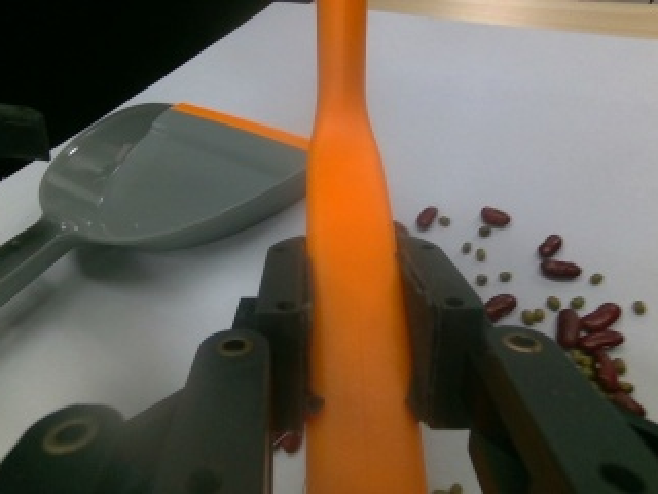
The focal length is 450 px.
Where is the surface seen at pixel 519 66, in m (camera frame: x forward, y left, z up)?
(0.315, -0.132, 0.125)

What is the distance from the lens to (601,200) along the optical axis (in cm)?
22.3

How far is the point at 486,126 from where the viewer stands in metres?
0.278

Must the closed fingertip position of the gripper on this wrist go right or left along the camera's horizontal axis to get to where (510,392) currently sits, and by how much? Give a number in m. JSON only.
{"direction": "right", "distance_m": 0.021}

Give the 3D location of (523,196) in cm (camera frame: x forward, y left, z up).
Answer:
(23.4, -10.0, 2.6)

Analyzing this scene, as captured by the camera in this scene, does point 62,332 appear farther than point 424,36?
No

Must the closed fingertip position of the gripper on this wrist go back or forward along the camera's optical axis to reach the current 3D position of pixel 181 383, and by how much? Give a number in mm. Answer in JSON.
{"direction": "forward", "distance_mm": 85}

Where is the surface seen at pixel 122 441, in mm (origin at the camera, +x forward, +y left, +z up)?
(56, 26, -25)

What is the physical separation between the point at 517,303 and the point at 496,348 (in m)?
0.137

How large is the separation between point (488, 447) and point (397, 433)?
0.048 feet

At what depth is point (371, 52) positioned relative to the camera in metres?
0.370

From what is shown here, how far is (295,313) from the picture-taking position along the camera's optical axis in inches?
2.92

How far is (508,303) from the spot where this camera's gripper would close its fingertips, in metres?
0.107

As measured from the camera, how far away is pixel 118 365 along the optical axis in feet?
0.690

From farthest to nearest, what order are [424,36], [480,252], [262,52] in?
[262,52], [424,36], [480,252]

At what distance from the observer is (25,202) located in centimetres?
31.8

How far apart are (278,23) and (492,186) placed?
312 millimetres

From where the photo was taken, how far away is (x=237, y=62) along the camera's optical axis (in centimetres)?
40.7

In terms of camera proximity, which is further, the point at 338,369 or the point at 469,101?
the point at 469,101

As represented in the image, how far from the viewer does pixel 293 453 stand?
0.169 meters

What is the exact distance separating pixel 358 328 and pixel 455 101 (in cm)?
25.6

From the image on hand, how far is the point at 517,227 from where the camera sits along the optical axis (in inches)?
8.71

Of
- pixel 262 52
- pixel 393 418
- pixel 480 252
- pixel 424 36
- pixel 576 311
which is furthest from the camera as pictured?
pixel 262 52

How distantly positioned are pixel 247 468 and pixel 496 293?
6.83 inches

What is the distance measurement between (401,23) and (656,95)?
210mm

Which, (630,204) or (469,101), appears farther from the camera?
(469,101)

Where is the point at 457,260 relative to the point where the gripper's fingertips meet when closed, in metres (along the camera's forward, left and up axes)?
(0.102, -0.057, 0.000)
